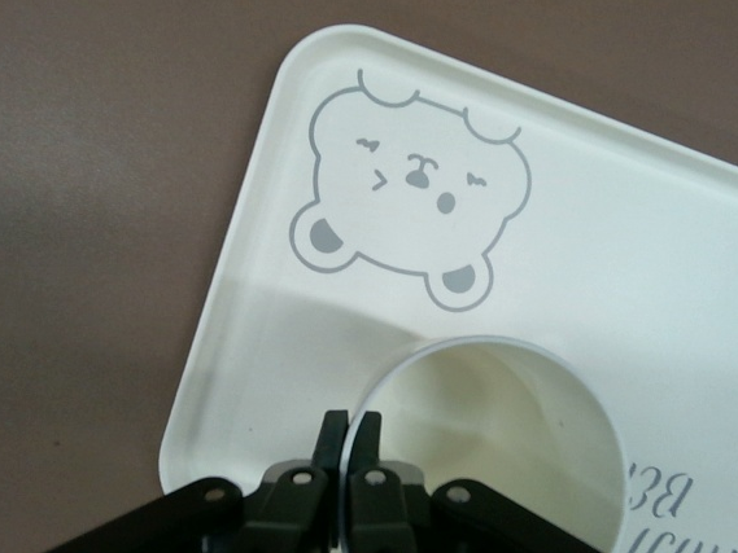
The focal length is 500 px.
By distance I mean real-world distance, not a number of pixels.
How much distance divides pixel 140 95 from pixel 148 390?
126mm

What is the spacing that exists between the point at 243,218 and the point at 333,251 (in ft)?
0.133

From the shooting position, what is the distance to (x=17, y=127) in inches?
8.22

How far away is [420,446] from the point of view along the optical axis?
211 millimetres

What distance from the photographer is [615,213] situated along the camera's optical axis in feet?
0.769

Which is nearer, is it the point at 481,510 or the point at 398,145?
the point at 481,510

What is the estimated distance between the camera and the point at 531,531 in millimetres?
99

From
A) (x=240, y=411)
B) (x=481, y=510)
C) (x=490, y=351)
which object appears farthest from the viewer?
(x=240, y=411)

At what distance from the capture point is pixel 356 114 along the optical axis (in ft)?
0.720

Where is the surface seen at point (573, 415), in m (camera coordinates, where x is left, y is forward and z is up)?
(-0.063, 0.152, -0.042)

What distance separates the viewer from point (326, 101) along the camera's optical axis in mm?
218

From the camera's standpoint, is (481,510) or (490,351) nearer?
(481,510)

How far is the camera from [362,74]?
0.219 m

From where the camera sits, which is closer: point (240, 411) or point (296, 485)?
point (296, 485)

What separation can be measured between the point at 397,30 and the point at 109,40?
12.3cm

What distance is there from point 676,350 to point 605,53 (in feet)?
0.486

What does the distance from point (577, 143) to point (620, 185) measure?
0.029 m

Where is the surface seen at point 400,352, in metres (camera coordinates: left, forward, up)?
(-0.013, 0.213, -0.032)

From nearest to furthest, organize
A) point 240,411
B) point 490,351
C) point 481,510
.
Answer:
point 481,510
point 490,351
point 240,411

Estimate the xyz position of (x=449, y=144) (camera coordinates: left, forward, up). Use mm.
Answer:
(-36, 225, 60)

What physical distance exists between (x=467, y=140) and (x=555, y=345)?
10.4 cm

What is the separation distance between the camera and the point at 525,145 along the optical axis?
229 mm

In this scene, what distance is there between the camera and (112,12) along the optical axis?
212 mm
